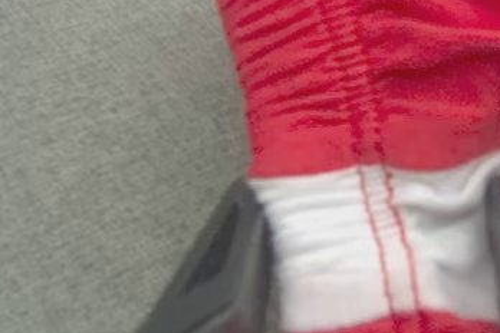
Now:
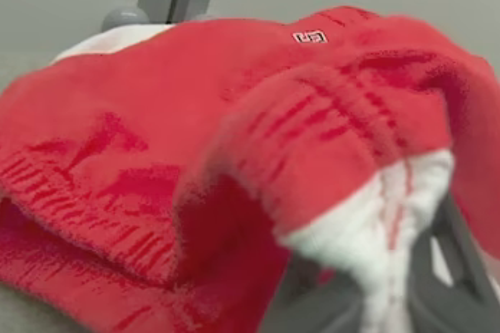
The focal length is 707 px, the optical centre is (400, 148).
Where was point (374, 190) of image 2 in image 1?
moved
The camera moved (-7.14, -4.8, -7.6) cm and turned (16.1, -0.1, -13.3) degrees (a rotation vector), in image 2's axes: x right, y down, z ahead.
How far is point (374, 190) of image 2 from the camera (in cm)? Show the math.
Same point in image 1: it moved, so can't triangulate
Depth ≈ 8.7 cm
